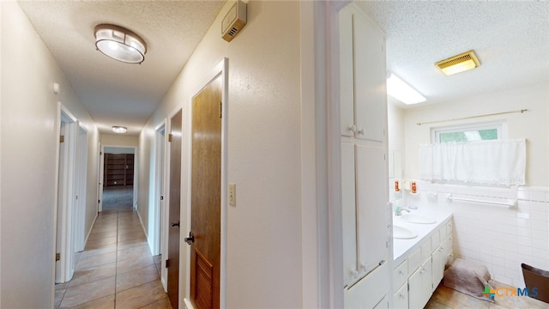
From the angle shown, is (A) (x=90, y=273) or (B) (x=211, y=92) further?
(A) (x=90, y=273)

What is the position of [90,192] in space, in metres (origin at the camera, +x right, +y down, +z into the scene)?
(-3.65, 0.76, 4.07)

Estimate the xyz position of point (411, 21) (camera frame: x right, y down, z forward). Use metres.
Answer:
(0.84, -0.82, 1.25)

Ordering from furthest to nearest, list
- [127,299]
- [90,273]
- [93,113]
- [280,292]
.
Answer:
[93,113] → [90,273] → [127,299] → [280,292]

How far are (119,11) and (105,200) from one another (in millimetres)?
8887

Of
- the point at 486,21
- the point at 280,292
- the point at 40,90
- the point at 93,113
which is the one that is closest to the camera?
the point at 280,292

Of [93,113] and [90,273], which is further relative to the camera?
[93,113]

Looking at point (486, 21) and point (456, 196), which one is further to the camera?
point (456, 196)

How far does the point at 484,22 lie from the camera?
1260 mm

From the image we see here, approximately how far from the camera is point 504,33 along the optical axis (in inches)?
53.8

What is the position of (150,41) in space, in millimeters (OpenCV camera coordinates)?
(-939, -855, 1553)

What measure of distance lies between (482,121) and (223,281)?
342 cm

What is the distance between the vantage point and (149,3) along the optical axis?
3.87 feet

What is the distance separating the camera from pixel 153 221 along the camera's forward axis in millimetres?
3381

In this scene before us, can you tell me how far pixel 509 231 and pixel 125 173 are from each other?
13.1 metres

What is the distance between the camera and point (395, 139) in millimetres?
2902

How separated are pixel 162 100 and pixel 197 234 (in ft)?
7.24

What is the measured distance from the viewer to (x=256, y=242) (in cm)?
90

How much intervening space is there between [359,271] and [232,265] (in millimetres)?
638

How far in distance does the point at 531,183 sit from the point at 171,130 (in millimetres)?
4076

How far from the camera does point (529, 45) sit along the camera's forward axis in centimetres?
150

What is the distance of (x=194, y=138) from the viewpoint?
165 centimetres

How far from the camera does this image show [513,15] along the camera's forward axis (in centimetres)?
120
